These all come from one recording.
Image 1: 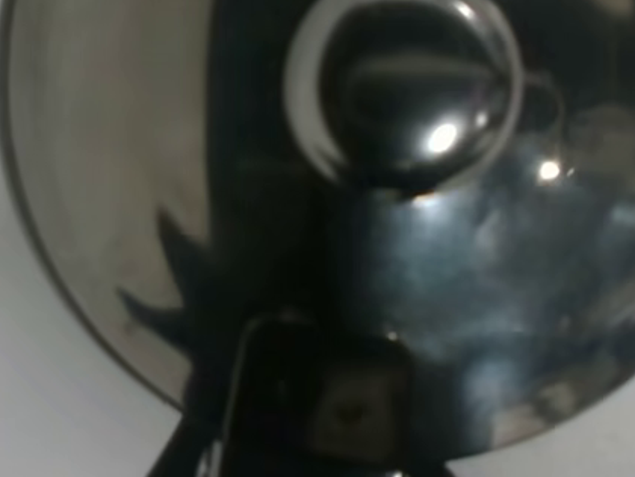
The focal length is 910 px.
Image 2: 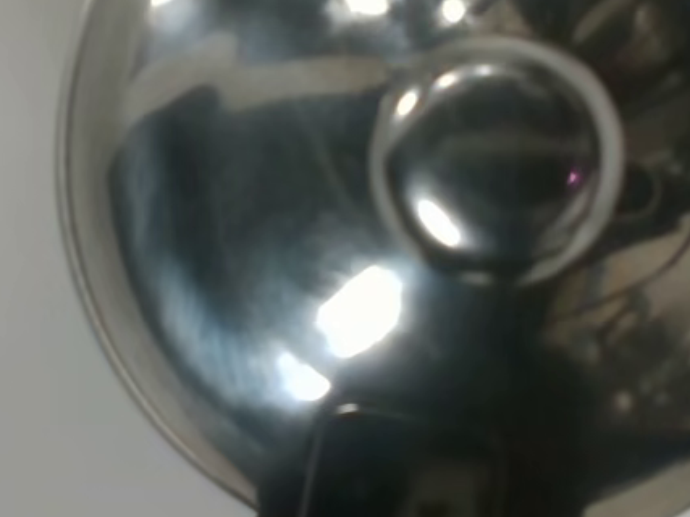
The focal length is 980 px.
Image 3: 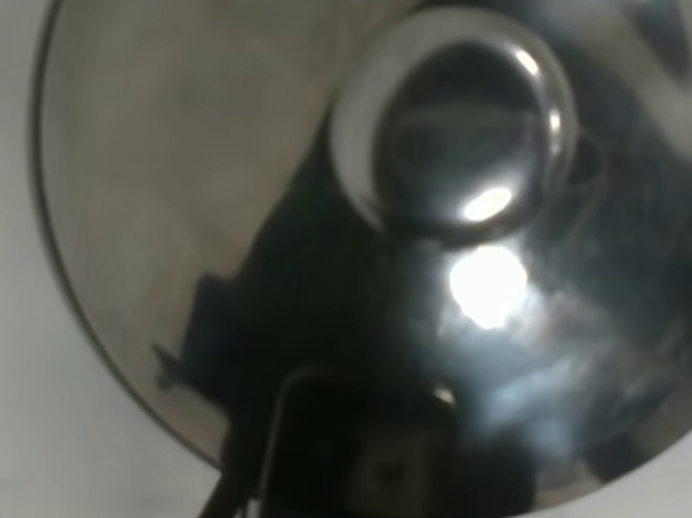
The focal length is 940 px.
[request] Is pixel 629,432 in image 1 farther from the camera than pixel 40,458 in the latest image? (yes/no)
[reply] No.
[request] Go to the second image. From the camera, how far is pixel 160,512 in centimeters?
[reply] 34.8
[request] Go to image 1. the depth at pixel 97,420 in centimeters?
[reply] 26.3
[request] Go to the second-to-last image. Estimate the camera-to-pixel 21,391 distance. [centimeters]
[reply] 35.4
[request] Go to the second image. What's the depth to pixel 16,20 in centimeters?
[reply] 35.9
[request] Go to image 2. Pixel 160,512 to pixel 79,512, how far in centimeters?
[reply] 2.9
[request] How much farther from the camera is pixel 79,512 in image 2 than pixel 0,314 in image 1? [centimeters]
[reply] 8.0
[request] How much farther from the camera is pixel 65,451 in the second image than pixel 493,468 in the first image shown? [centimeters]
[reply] 11.3
